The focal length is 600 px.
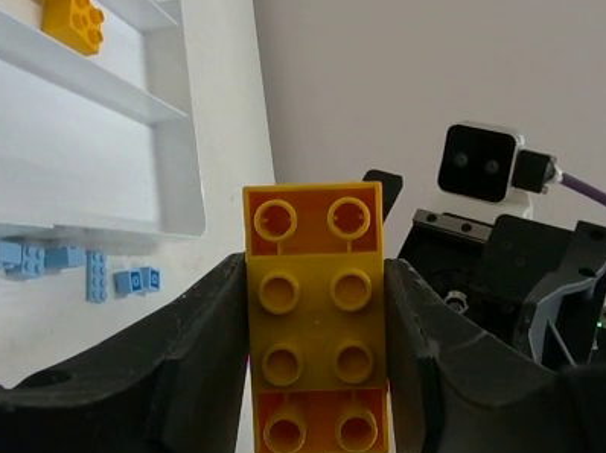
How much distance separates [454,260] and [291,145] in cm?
58.0

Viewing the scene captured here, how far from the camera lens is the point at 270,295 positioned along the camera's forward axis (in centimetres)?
13.5

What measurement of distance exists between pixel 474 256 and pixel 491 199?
0.125 ft

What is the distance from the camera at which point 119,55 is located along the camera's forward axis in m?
0.457

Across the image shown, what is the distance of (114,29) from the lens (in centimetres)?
45.5

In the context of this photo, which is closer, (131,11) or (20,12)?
(20,12)

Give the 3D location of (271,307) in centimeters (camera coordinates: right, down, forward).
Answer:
(-0.7, 1.8, 13.3)

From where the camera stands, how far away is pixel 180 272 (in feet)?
1.672

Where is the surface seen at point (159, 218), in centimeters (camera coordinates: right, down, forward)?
(-11.3, -0.7, 48.2)

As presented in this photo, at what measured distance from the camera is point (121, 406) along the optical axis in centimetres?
6.3

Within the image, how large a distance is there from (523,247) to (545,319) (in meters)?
0.074

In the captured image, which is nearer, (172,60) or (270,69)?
(172,60)

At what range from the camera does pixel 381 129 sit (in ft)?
2.784

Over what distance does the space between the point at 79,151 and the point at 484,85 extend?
0.604 meters

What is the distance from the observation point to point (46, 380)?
0.076m

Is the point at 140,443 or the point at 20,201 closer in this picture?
the point at 140,443

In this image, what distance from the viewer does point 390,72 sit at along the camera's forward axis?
85.1cm

